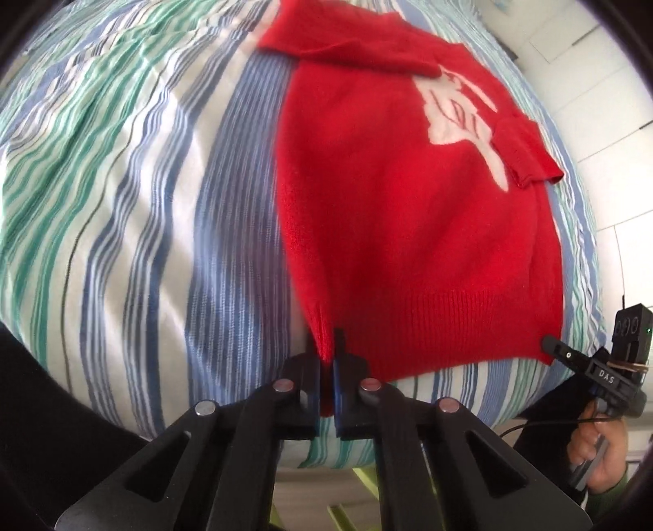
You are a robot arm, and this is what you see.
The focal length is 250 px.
**Question:** Less than 30 cm between the lens and the small red sweater near [400, 204]?
(a) No
(b) Yes
**Answer:** (b)

**Question:** Work out how far the spot at [349, 219] is from the camera's viewpoint.
(a) 25.1 cm
(b) 13.3 cm
(c) 47.2 cm
(d) 89.0 cm
**Answer:** (b)

**Question:** What's the as-the-crow-flies distance from the spot at [292, 85] to the small red sweater near [400, 204]?
(a) 6.1 cm
(b) 11.6 cm
**Answer:** (b)

**Question:** What distance is there between the spot at [349, 114] and the spot at [452, 206]?
(a) 3.1 cm
(b) 5.5 cm
(c) 1.8 cm
(d) 9.5 cm
**Answer:** (d)

**Question:** Find the distance between the spot at [462, 80] and the camera.
(a) 77.9 cm
(b) 51.8 cm
(c) 22.9 cm
(d) 34.5 cm
**Answer:** (c)

**Question:** Can you measure the spot at [486, 280] to the spot at [462, 80]?
(a) 40.4 cm
(b) 28.9 cm
**Answer:** (b)

**Question:** From the spot at [349, 219], how far is the spot at [336, 308]?
(a) 4.8 cm
(b) 9.6 cm
**Answer:** (a)

**Question:** Is the spot at [486, 280] farther from the camera than the spot at [336, 308], or is it the other way around?
(a) the spot at [486, 280]
(b) the spot at [336, 308]
**Answer:** (a)

